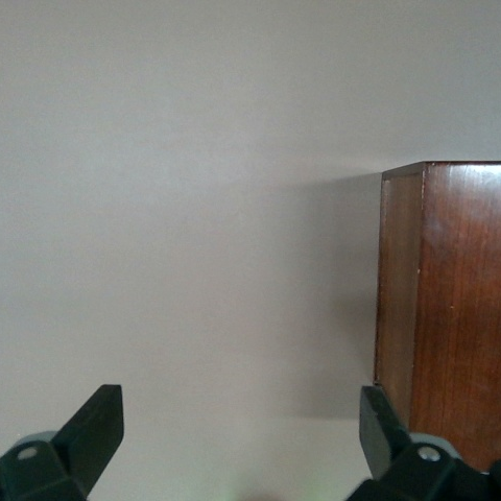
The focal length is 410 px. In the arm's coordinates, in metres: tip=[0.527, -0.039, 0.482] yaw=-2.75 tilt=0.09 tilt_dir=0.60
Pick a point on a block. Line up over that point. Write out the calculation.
Block: at (486, 355)
Where the gripper would land: (285, 261)
Offset right in the image ≈ 0.222 m
Offset up in the image ≈ -0.076 m
Image right, in the arm's axes = (cos(yaw), sin(yaw)) = (cos(-2.75), sin(-2.75)) = (-0.924, -0.382)
Image up, in the arm's axes = (-sin(yaw), cos(yaw)) = (0.382, -0.924)
Move = offset right × image right + offset up × image up = 0.222 × (-0.924, -0.382) + (-0.076) × (0.382, -0.924) = (-0.234, -0.015) m
Goal = tip + move = (0.527, -0.039) + (-0.234, -0.015) = (0.293, -0.054) m
Distance to move = √((-0.234)² + (-0.015)²) = 0.234 m
Lined up to begin with (within 0.02 m)? 0.234 ≥ 0.02, so no
